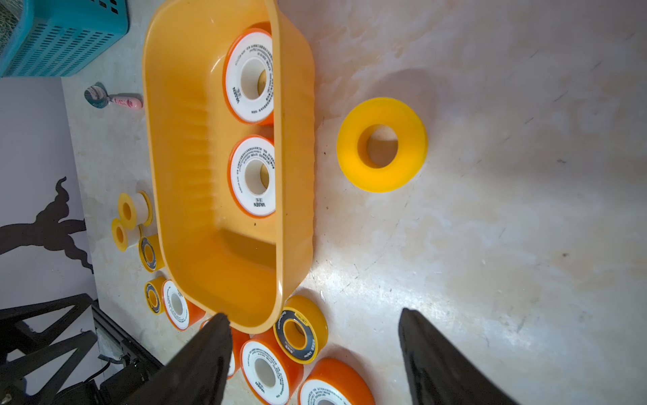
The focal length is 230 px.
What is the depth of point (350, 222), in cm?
19.7
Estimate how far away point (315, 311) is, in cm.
22.4
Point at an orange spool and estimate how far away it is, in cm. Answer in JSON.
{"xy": [335, 384], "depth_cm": 20.2}
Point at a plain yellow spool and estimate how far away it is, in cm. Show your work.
Position in the image: (387, 111)
Edge pixels: (352, 109), (409, 180)
Size in pixels = √((409 − 352)² + (180 − 109)²) = 91 px
Physical size ≈ 5.8 cm
Distance = focal length × physical size ÷ size in pixels = 230 × 5.8 ÷ 91 = 14.7 cm
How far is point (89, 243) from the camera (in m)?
0.564
